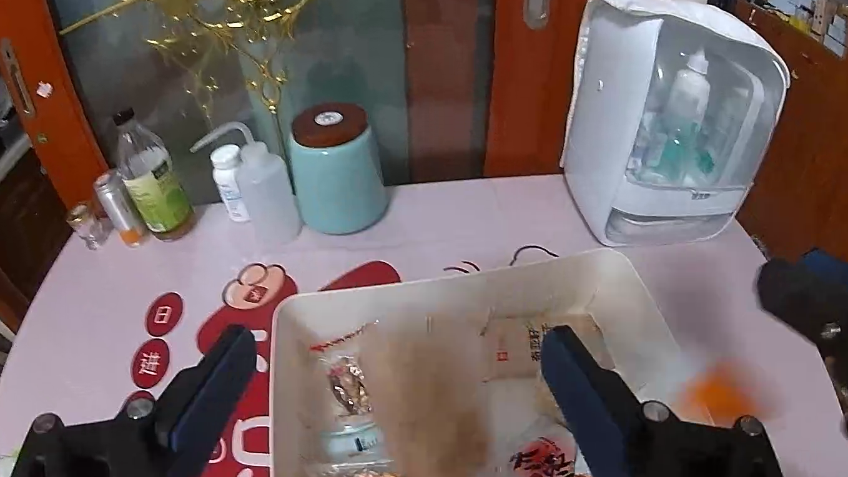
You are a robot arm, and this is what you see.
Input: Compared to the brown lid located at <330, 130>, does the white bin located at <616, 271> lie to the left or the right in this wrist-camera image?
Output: right
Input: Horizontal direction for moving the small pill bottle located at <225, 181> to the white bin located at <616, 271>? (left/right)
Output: right
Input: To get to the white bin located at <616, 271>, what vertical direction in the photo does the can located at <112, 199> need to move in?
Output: down
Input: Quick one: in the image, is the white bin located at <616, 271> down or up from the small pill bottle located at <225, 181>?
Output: down
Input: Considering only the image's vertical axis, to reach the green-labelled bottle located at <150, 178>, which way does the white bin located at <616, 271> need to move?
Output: up
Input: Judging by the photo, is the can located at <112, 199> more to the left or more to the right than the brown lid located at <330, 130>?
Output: left
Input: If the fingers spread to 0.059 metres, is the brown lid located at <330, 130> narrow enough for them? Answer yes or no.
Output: no
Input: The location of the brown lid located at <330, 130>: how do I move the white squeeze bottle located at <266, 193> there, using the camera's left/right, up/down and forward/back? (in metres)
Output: right: 0.077, then up: 0.067, then back: 0.016
